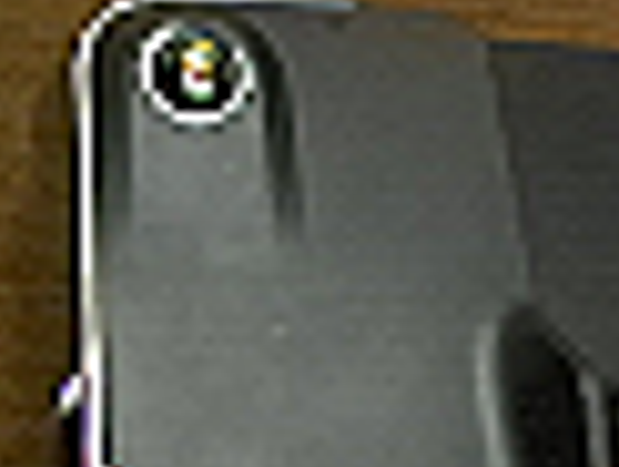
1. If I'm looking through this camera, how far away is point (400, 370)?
It's about 46.4 centimetres away.
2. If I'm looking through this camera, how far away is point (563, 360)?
It's about 44.6 centimetres away.
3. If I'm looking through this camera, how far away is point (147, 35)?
It's about 50.0 centimetres away.
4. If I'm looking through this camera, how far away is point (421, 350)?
It's about 47.0 centimetres away.
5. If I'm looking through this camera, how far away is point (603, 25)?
It's about 76.6 centimetres away.
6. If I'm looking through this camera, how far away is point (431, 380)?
It's about 46.4 centimetres away.
